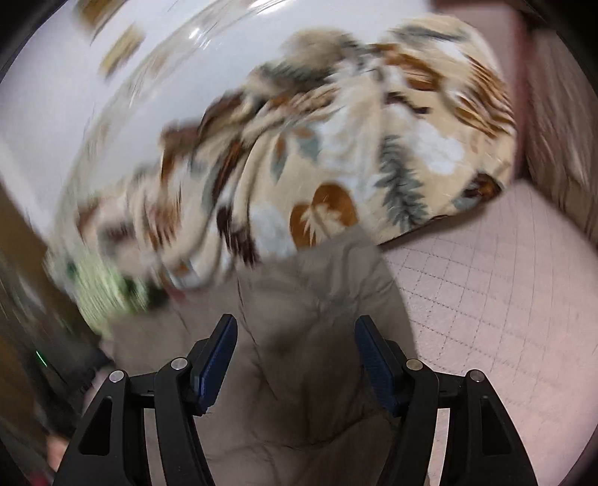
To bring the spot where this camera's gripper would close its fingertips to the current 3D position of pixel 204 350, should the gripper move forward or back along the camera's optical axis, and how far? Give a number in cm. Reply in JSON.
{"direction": "back", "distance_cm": 4.8}

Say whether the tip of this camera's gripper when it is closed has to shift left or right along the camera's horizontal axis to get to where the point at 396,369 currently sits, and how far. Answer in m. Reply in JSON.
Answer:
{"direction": "right", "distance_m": 0.034}

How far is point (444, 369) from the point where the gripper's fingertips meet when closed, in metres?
0.192

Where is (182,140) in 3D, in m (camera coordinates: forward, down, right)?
(0.395, -0.246, -0.236)

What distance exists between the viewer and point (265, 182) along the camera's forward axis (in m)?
0.332

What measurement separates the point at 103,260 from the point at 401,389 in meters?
0.608

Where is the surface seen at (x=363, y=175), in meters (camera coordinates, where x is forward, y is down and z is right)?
(0.268, -0.104, 0.086)

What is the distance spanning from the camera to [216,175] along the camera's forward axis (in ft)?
1.137

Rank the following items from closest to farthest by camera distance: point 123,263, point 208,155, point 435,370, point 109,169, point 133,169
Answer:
point 435,370 → point 208,155 → point 123,263 → point 133,169 → point 109,169

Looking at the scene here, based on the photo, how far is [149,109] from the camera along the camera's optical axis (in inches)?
17.91

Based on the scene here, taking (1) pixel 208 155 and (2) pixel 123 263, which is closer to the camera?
(1) pixel 208 155

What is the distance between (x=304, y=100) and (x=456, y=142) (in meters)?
0.264

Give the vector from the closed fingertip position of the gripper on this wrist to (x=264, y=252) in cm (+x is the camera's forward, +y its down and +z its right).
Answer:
(24.9, -4.5, -5.1)

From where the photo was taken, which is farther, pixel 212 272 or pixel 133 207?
pixel 133 207

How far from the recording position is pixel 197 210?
0.371 m

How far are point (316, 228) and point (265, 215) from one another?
0.266ft

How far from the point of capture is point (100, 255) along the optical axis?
408mm

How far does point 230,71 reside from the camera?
413 millimetres

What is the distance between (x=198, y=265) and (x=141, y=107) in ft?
1.727

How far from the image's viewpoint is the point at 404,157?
25.1cm

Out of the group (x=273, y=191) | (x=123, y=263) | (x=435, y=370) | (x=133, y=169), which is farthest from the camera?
(x=133, y=169)

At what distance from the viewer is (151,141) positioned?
0.525 metres

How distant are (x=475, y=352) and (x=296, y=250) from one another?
0.286 meters

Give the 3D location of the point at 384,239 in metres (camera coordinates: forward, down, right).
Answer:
(0.302, -0.025, 0.123)

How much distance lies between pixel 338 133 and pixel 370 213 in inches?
4.68

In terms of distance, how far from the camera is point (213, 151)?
1.184 feet

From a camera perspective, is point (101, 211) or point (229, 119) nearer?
point (229, 119)
